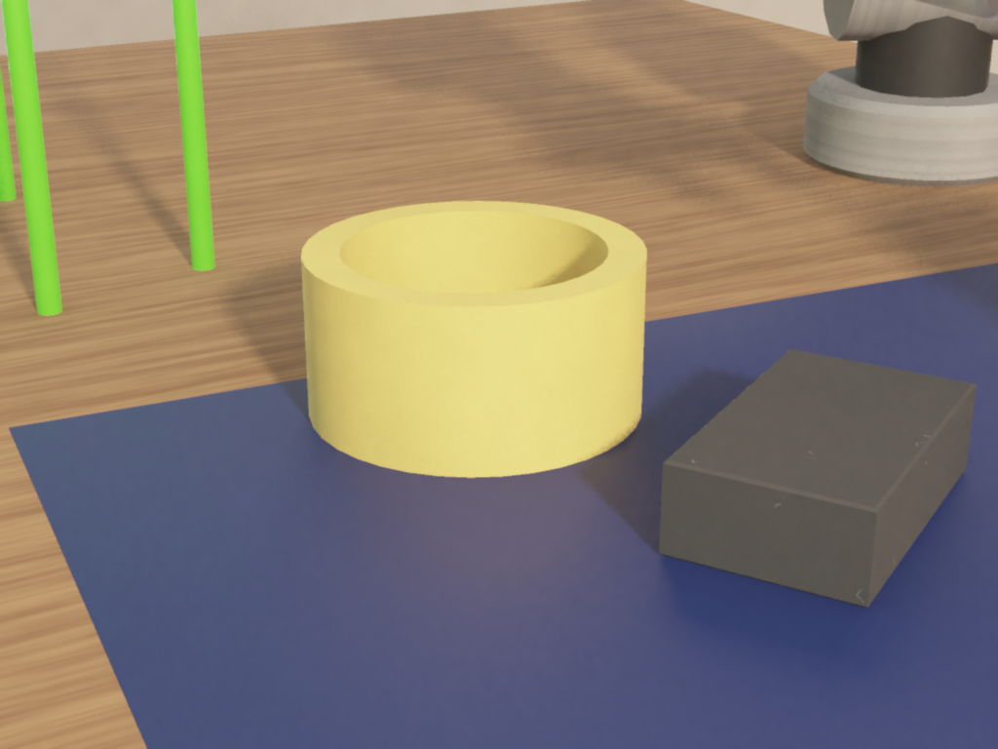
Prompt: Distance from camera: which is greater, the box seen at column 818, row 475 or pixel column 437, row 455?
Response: Pixel column 437, row 455

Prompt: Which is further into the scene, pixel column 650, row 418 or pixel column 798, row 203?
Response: Pixel column 798, row 203

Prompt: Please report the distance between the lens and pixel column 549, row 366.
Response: About 423 millimetres

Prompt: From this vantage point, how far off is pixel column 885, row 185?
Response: About 697 millimetres

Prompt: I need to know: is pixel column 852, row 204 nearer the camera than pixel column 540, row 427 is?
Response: No

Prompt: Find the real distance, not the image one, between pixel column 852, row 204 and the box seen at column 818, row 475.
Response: About 322 millimetres

